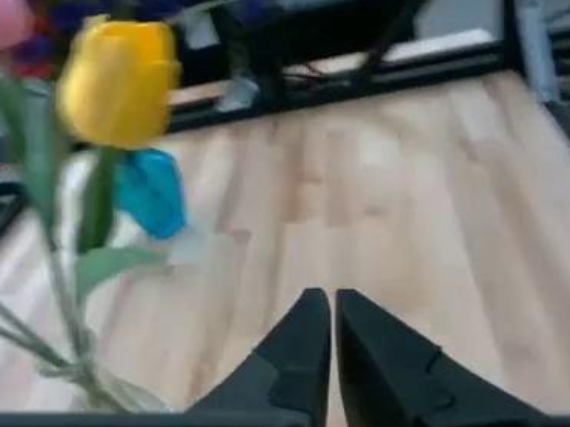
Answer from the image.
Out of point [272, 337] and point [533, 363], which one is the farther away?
Point [533, 363]
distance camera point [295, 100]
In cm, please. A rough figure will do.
77 centimetres
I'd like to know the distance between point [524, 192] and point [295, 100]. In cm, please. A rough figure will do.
38 centimetres
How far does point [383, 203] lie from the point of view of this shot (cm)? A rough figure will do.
54 centimetres
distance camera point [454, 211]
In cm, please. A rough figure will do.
51 centimetres
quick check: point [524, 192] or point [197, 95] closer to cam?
Point [524, 192]
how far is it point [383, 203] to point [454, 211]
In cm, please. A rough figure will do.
8 centimetres
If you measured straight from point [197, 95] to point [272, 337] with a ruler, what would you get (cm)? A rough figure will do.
87 centimetres
